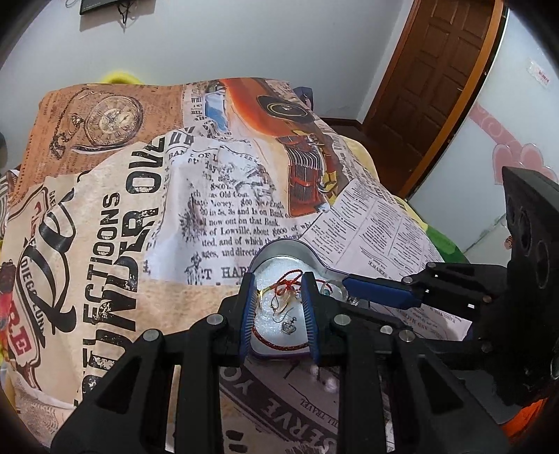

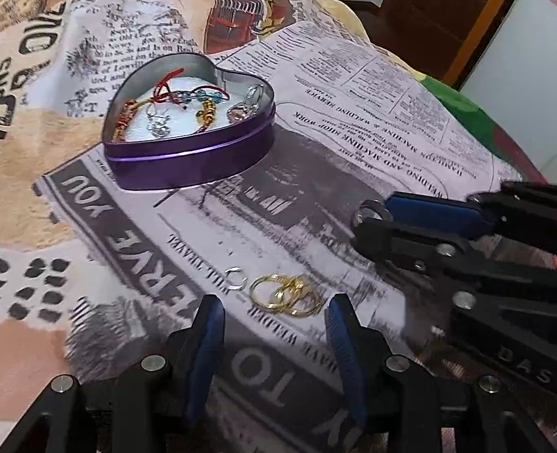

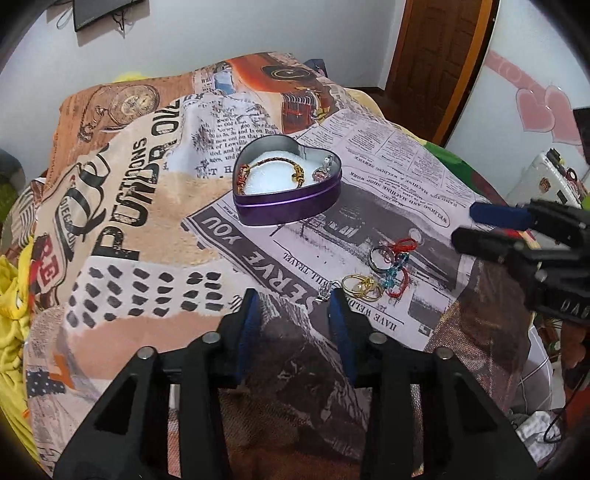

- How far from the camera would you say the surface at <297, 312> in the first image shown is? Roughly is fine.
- About 15 centimetres.
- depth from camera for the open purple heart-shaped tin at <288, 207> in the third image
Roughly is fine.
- About 18 centimetres.
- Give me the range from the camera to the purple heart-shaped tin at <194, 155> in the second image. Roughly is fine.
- About 16 centimetres.
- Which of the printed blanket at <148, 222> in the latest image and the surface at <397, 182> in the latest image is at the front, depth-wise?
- The printed blanket at <148, 222> in the latest image.
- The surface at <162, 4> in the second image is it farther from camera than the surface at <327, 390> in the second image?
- Yes.
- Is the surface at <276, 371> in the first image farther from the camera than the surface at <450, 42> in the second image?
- No.
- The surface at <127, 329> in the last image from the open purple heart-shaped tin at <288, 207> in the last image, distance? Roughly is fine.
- About 15 centimetres.
